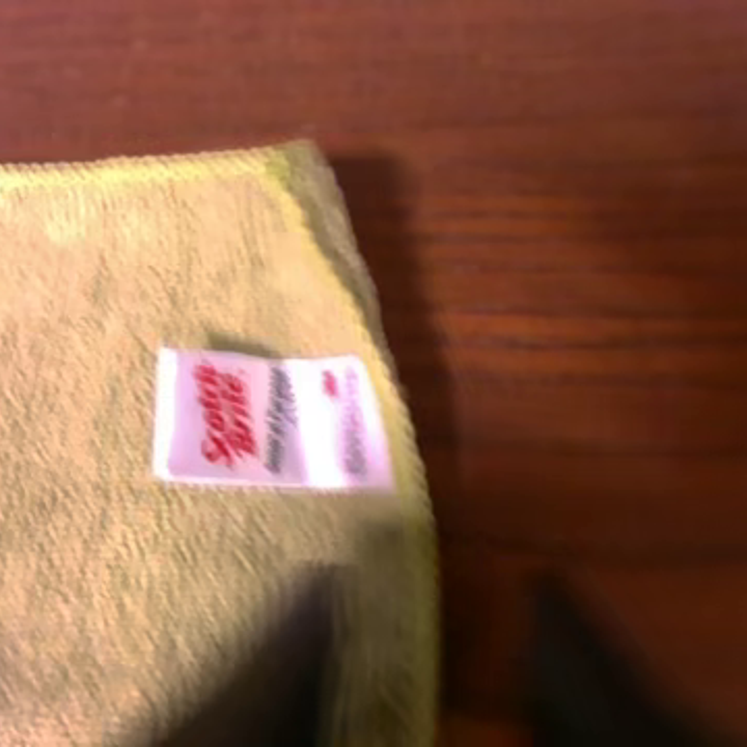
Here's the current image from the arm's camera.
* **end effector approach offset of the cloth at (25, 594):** 0.5 inches
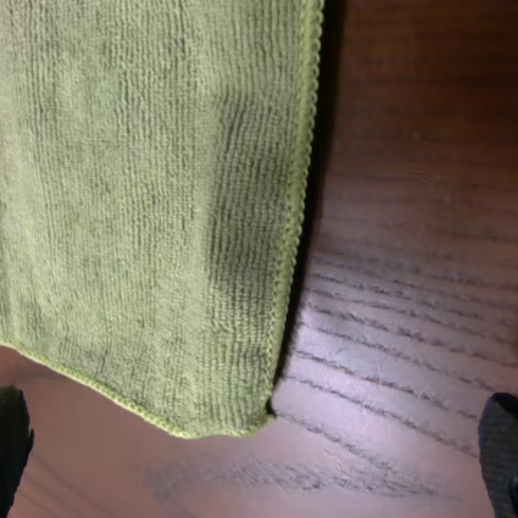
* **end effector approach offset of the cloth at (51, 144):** 3.4 inches
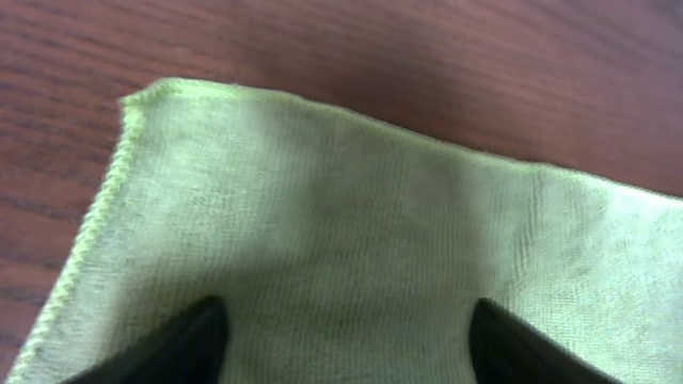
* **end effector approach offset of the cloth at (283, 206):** 1.1 inches
